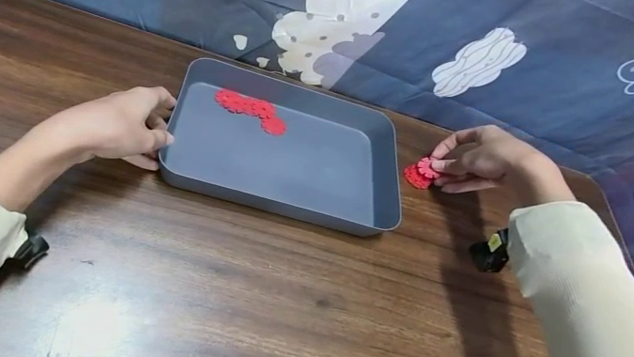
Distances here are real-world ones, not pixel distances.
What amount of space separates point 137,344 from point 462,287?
35.8 cm

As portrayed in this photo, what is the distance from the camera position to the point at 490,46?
55.7 cm

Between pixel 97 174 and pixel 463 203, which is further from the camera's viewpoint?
pixel 463 203

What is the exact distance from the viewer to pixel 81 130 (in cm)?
30.3

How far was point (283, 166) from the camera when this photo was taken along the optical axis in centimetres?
51.0

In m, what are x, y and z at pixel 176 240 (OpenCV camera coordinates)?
(-0.136, 0.067, 0.422)

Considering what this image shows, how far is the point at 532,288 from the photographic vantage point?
1.382 feet

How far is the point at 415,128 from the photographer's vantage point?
694 millimetres

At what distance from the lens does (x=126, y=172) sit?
1.414 ft

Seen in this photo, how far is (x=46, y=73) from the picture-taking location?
0.448 m

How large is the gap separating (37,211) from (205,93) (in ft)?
0.807

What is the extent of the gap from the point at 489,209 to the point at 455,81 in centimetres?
18.8

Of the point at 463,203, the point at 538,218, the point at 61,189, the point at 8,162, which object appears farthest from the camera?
the point at 463,203

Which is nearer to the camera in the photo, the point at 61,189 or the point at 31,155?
the point at 31,155

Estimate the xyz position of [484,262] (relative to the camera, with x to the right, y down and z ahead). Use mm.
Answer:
(157, 88, 485)

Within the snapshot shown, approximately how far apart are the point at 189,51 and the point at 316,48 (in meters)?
0.166

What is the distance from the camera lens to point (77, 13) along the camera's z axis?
1.681 feet

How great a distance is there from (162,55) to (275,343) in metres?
0.392

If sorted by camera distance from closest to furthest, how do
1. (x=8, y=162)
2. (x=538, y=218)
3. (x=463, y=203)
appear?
(x=8, y=162), (x=538, y=218), (x=463, y=203)

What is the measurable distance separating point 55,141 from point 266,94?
12.63 inches

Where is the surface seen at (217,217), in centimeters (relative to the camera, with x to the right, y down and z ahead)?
(-10.3, 4.5, 45.6)

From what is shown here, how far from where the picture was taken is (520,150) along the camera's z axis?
491 millimetres
